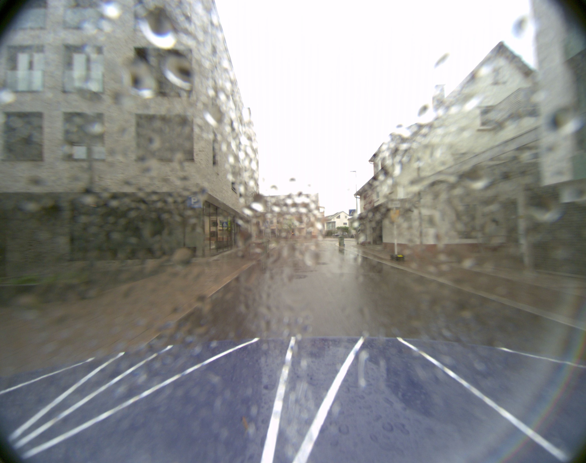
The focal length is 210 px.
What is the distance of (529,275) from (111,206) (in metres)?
22.0

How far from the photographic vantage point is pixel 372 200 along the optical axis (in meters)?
18.0

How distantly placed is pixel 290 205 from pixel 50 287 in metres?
51.0

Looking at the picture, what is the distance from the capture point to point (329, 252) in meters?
16.2

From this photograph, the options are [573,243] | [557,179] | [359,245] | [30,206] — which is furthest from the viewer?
[359,245]

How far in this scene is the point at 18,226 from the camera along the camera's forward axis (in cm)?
1159

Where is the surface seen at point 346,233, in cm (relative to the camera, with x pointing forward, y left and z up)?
(6261, -1600, 6)

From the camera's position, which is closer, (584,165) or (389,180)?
(584,165)

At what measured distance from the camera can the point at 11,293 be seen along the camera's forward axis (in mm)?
4679

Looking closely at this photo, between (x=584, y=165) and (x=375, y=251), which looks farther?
(x=375, y=251)

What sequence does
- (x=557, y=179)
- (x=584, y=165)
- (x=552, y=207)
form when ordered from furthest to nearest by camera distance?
(x=552, y=207)
(x=557, y=179)
(x=584, y=165)

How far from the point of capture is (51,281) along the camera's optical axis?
4.86 meters

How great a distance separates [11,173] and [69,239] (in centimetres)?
384

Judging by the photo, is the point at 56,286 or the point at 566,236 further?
the point at 566,236

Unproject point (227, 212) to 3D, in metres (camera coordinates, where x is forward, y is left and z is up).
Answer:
(17.61, 5.73, 1.85)

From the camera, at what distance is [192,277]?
8075mm

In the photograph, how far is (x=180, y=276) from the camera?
27.4 ft

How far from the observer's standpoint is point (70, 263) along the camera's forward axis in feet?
38.5

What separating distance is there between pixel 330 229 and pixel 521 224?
2439 inches

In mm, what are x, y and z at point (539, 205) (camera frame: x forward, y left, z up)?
(8420, -10050, 1162)

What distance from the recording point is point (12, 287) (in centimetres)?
475

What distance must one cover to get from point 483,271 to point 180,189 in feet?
45.1

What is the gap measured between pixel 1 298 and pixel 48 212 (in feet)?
34.6
